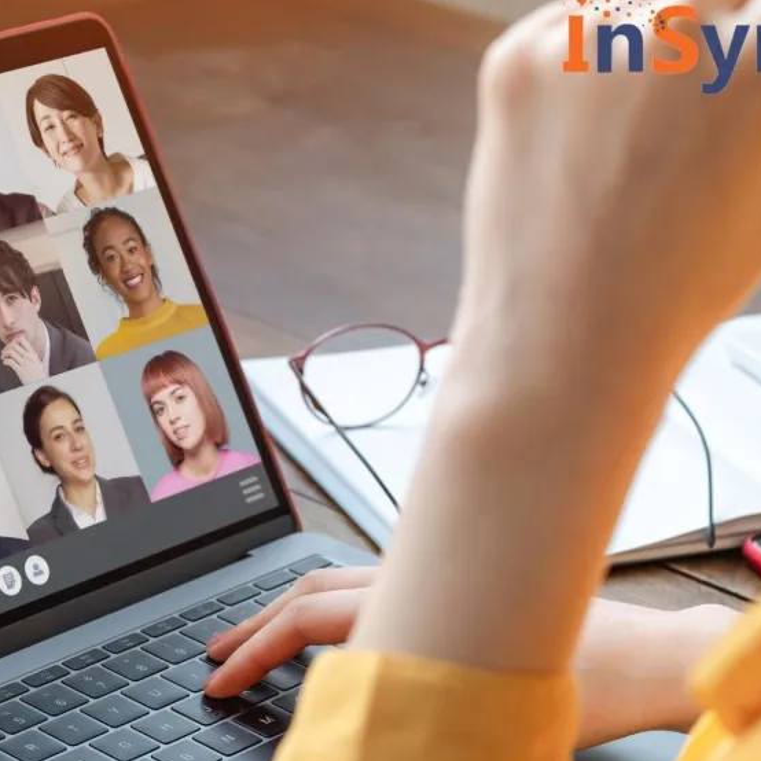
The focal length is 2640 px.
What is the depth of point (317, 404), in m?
1.087
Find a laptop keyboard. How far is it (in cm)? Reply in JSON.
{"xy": [65, 745], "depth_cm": 84.8}
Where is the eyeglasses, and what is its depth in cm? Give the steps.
Location: (397, 389)
Endpoints: (289, 360), (710, 475)
Span in the image = √((710 - 289)² + (475 - 360)²) = 436 px
Actual span ≈ 18.6 cm
Depth = focal length · actual span / span in the image = 2640 · 18.6 / 436 = 112.6 cm
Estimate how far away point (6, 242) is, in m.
0.945
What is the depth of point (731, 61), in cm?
64.1
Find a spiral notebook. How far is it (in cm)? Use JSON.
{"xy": [660, 475], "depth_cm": 104.6}
